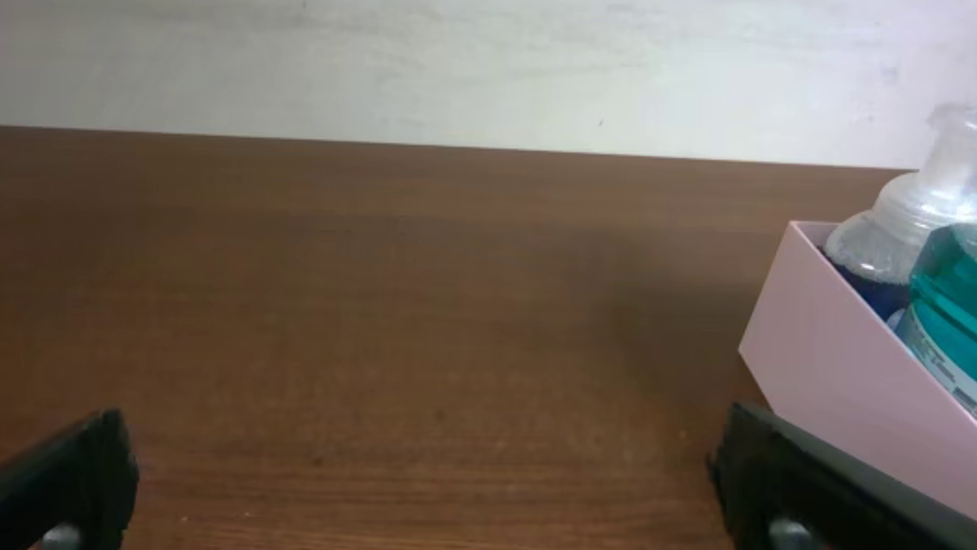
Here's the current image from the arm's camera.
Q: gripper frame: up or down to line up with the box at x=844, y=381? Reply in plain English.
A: In the gripper's frame, pointing straight at the box at x=844, y=381 requires the gripper to move down.
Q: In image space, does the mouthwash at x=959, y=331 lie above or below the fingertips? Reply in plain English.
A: In the shot, the mouthwash at x=959, y=331 is above the fingertips.
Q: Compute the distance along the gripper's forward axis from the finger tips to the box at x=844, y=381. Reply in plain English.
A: 142 millimeters or so.
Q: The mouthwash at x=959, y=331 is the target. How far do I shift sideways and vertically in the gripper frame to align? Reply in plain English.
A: The gripper should go 191 millimeters right and 58 millimeters down.
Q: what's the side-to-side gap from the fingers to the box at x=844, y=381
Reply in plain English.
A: My estimate is 188 millimeters right.
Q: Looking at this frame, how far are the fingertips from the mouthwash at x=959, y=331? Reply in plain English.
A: Around 226 millimeters to the mouthwash at x=959, y=331.
